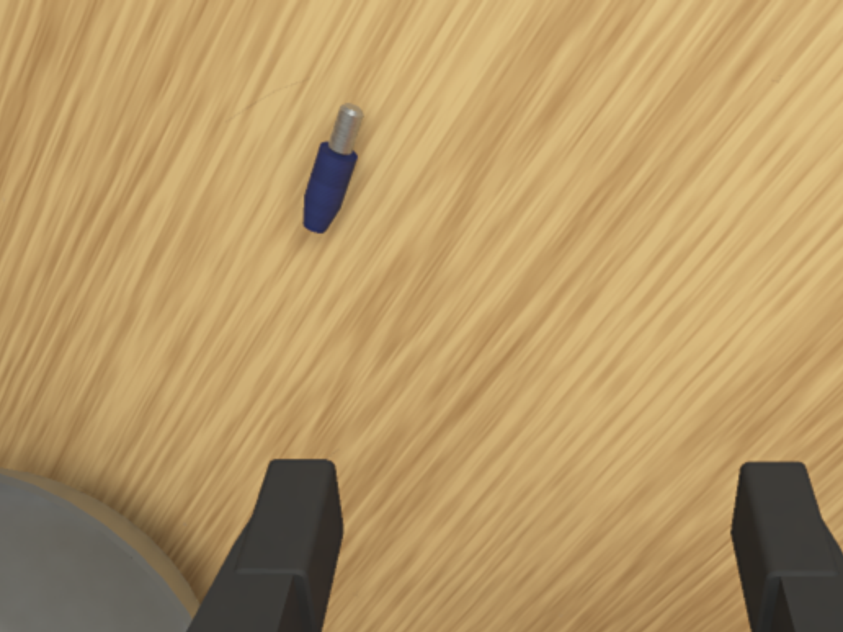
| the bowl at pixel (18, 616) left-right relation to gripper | left |
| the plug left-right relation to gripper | left |
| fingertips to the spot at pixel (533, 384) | 9.9 centimeters |
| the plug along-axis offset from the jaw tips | 10.0 centimeters |
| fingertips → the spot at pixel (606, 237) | 9.2 centimeters |
